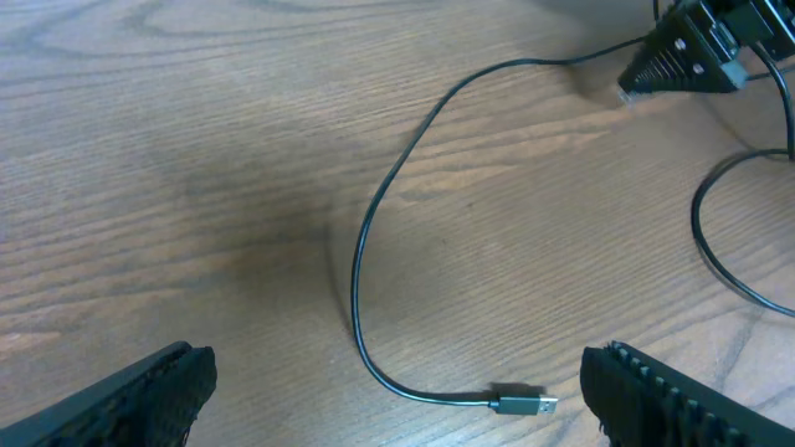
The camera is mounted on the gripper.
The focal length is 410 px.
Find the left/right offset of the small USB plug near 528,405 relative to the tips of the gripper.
My estimate is 84mm to the right.

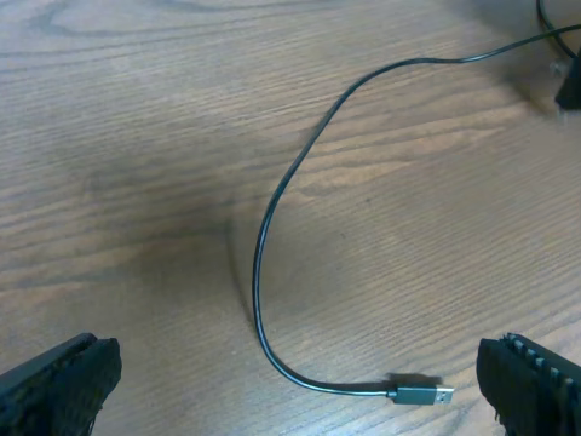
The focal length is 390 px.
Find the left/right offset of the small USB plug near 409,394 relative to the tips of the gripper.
My estimate is 73mm to the right.

